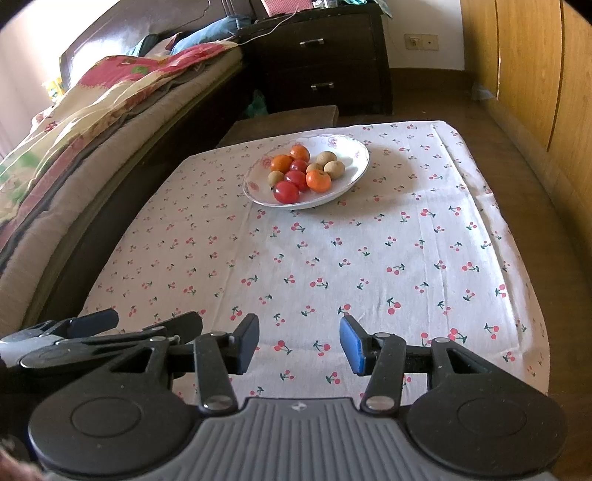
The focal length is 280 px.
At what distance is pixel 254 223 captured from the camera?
0.375 metres

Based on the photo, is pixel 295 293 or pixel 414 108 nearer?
pixel 295 293

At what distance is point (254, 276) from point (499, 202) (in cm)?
74.2

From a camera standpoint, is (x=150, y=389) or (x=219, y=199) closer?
(x=150, y=389)

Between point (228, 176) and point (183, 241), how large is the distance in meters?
0.163

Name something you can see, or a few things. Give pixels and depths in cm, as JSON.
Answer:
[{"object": "fruits", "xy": [302, 168], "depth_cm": 38.9}]

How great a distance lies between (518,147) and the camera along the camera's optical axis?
72.0 cm

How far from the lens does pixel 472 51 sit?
841 millimetres

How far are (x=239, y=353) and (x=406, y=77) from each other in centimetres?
155.3

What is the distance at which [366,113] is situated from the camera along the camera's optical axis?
3.427 feet

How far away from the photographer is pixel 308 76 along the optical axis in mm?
953

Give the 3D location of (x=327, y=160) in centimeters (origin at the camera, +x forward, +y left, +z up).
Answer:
(38.5, -4.2, 14.1)

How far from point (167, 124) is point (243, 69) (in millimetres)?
538

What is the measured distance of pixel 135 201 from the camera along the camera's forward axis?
49.4 centimetres

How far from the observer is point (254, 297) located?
0.972ft

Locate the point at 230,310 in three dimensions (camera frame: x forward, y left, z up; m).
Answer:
(0.292, 0.075, -0.060)

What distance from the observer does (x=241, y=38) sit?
0.839 m

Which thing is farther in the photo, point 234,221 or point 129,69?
point 129,69
